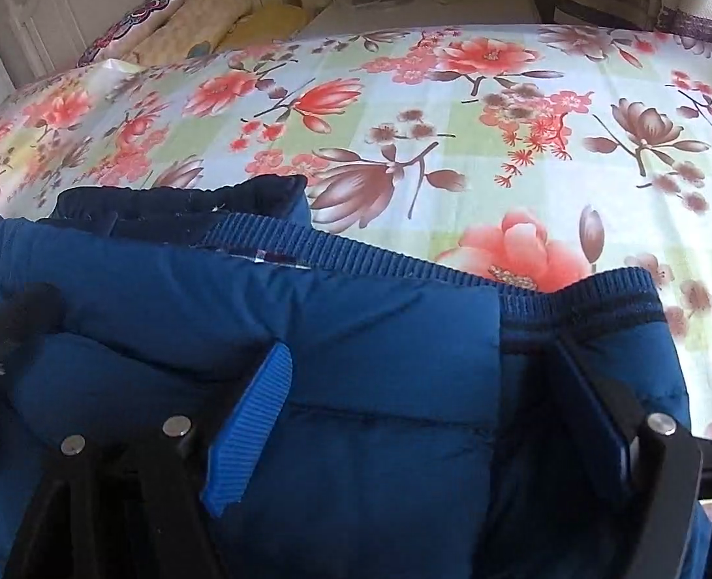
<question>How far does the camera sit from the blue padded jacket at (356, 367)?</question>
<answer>approximately 0.112 m</answer>
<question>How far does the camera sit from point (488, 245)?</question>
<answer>approximately 0.176 m</answer>
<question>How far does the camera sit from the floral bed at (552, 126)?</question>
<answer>approximately 0.210 m</answer>
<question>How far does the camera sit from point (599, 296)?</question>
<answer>approximately 0.107 m</answer>
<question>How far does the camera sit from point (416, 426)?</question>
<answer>approximately 0.103 m</answer>
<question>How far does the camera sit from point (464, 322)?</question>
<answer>approximately 0.114 m</answer>
